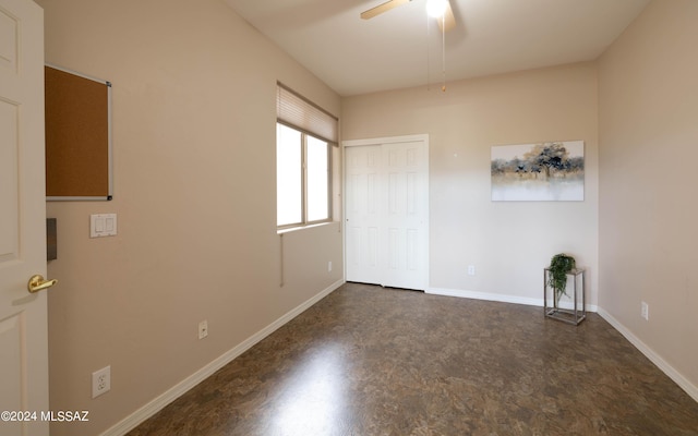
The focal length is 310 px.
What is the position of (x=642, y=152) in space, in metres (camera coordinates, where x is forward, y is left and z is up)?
(2.46, -2.36, 0.53)

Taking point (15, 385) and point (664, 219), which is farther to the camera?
point (664, 219)

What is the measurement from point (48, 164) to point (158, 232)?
62 centimetres

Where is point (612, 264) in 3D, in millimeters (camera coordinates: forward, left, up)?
(2984, -2570, -452)

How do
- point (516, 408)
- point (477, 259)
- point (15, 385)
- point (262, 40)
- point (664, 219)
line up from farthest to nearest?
point (477, 259)
point (262, 40)
point (664, 219)
point (516, 408)
point (15, 385)

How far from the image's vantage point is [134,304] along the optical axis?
5.61 ft

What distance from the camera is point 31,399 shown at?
3.63 feet

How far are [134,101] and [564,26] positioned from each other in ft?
10.9

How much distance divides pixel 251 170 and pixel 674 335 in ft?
10.9

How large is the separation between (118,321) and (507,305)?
366 centimetres

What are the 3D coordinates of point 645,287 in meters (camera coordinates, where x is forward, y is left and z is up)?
(2.43, -2.35, -0.55)

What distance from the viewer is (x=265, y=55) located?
277 cm

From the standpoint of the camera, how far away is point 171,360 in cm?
193

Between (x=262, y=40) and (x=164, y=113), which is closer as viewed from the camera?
(x=164, y=113)

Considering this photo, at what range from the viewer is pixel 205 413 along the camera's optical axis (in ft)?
5.91

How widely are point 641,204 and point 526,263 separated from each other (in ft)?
4.34

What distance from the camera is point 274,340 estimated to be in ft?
8.94

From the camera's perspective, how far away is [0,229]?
40.1 inches

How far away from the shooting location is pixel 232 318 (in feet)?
7.97

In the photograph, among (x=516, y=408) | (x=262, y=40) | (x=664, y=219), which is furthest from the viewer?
(x=262, y=40)

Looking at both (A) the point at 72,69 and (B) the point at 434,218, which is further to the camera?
(B) the point at 434,218

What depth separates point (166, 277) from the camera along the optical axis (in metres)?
1.89

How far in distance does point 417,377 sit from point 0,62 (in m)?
2.57
